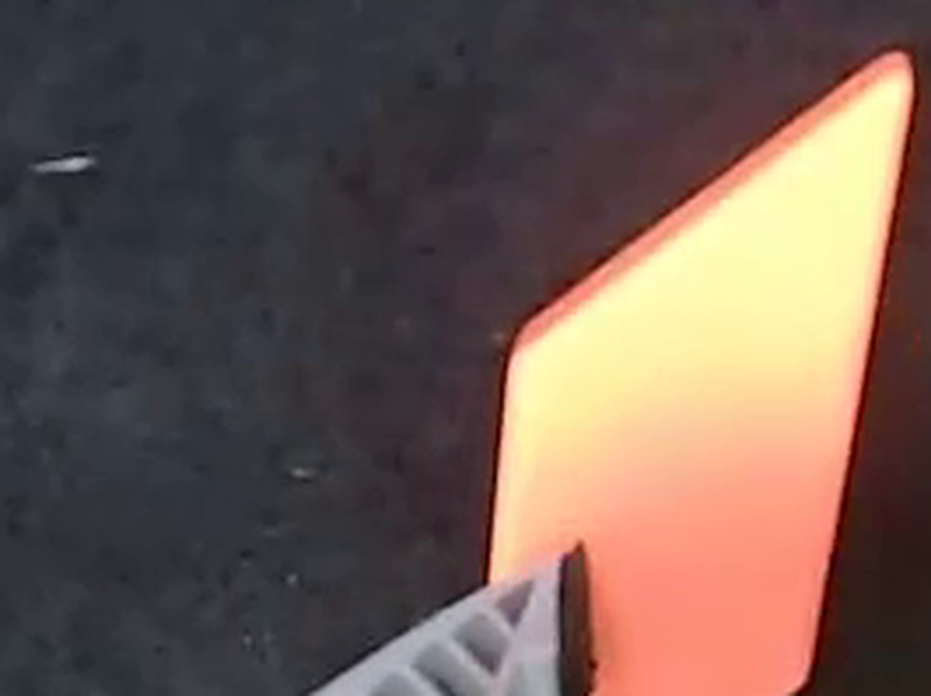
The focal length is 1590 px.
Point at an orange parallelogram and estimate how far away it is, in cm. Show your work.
Location: (684, 393)
Opposite edges: (505, 421), (840, 479)
Size in pixels = √((840 - 505)² + (479 - 421)²) = 340 px
True size ≈ 2.6 cm
Distance = focal length × true size / size in pixels = 1590 × 2.6 / 340 = 12.2 cm
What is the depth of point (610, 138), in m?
0.111
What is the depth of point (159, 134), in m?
0.108
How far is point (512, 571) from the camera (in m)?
0.121
